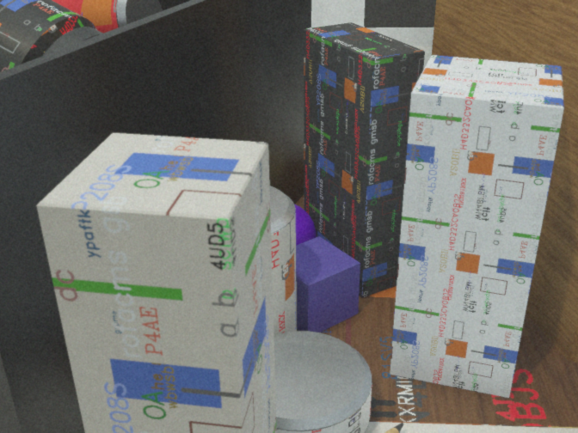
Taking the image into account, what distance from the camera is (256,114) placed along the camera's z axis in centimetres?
55.6

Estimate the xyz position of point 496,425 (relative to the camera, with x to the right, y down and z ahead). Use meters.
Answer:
(0.127, 0.128, 0.420)

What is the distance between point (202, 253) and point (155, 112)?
206 millimetres

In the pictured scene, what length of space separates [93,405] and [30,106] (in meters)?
0.14

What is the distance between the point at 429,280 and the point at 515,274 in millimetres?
50

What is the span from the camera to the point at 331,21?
1.19m

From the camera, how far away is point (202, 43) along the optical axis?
46.0 cm

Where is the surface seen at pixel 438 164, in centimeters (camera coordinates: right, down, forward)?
(8.2, -2.9, 37.9)

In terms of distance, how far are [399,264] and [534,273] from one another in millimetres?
138

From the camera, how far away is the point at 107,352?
26.9cm

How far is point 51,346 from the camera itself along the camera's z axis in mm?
375

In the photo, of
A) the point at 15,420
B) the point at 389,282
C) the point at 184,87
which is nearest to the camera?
the point at 15,420

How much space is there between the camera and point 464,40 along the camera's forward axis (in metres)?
0.56

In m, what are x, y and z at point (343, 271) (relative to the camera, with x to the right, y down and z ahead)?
(0.039, 0.038, 0.488)

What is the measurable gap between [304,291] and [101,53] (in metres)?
0.21

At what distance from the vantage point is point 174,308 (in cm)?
25.3

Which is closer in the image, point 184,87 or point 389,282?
point 184,87

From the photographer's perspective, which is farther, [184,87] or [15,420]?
[184,87]

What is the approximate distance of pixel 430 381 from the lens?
1.482ft

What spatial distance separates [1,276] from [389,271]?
29.6cm

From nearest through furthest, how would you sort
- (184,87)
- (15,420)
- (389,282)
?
1. (15,420)
2. (184,87)
3. (389,282)

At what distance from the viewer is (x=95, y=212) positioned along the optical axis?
0.24 m
